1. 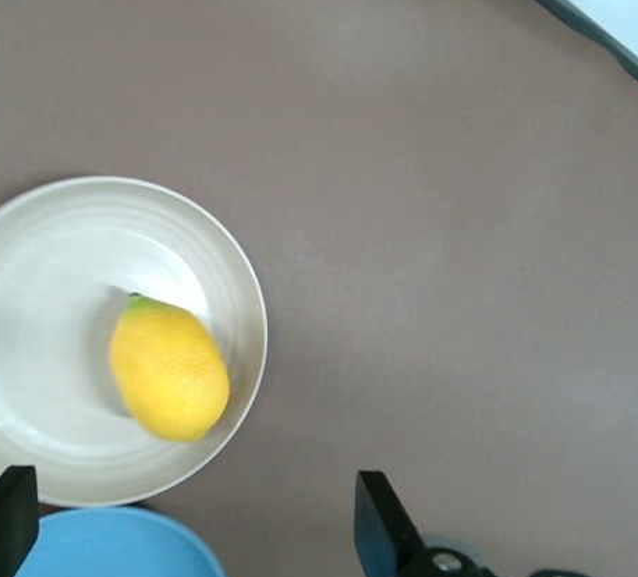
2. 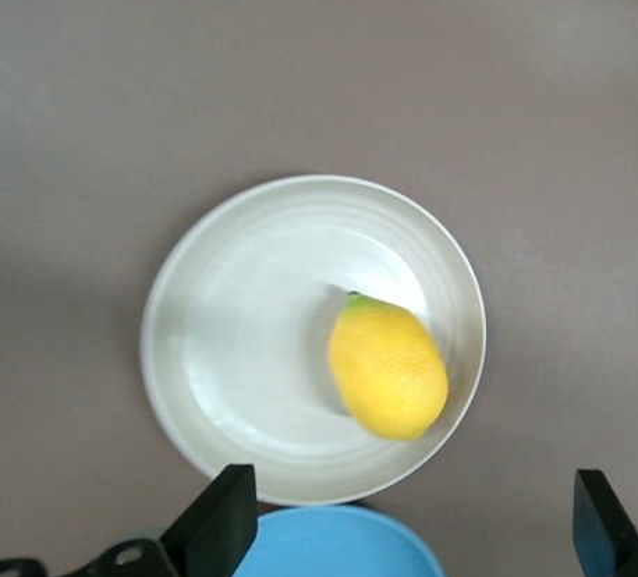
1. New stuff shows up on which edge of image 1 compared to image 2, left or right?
right
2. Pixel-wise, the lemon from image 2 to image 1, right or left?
left
